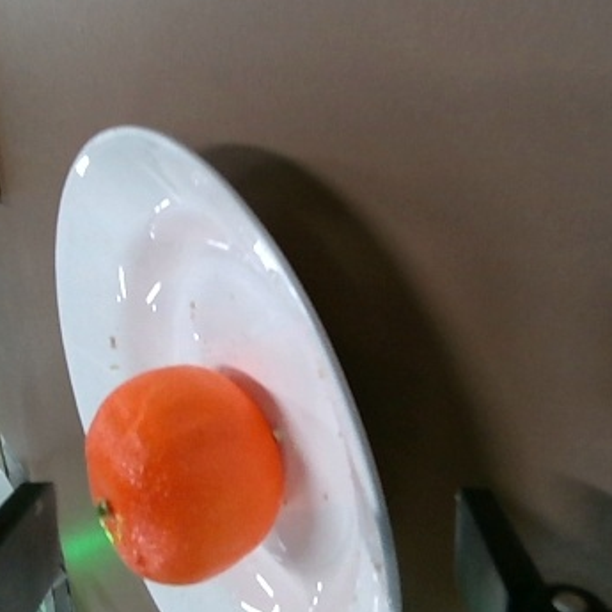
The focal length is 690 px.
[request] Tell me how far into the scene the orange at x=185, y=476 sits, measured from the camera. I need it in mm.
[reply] approx. 211 mm
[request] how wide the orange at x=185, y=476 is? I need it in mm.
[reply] approx. 61 mm
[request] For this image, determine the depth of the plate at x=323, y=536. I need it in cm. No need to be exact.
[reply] approx. 22 cm
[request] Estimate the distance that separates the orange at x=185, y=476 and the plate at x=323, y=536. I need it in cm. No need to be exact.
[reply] approx. 5 cm
